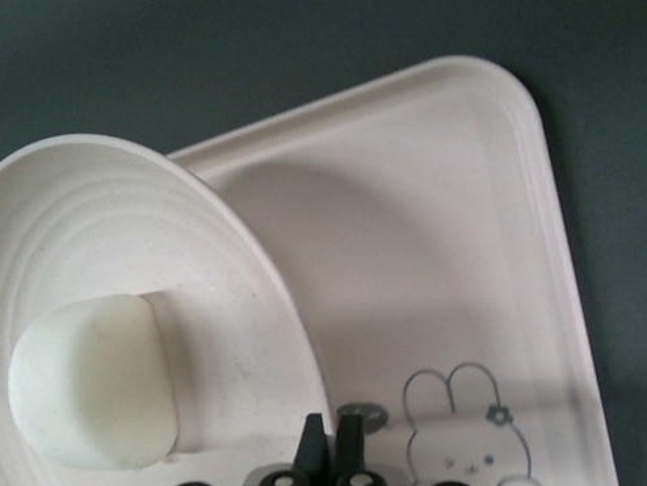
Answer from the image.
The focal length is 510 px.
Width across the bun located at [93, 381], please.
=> 0.056 meters.
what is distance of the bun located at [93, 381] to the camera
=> 0.183 meters.
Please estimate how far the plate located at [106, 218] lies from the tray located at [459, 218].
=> 0.134 meters.
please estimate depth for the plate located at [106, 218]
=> 0.175 meters.
